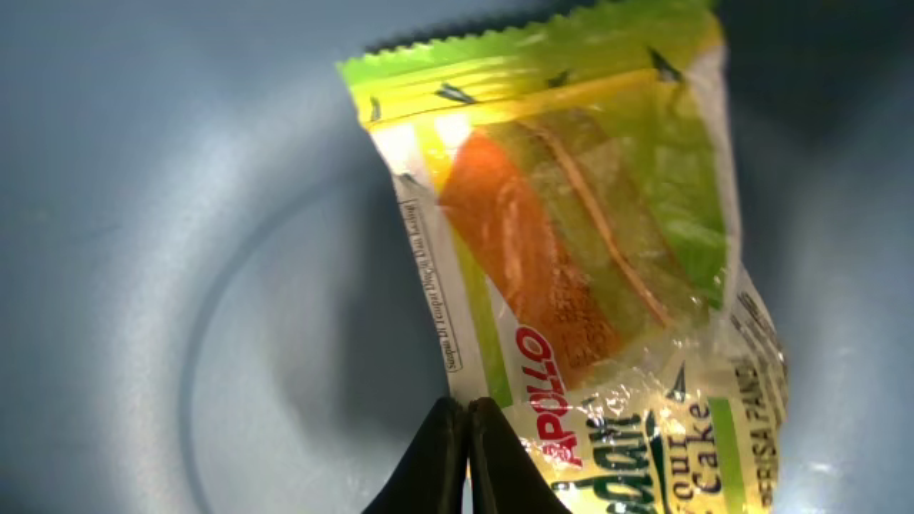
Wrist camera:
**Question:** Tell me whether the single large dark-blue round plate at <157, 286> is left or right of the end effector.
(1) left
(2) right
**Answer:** 1

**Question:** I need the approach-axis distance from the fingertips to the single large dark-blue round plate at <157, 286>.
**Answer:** 0.9 centimeters.

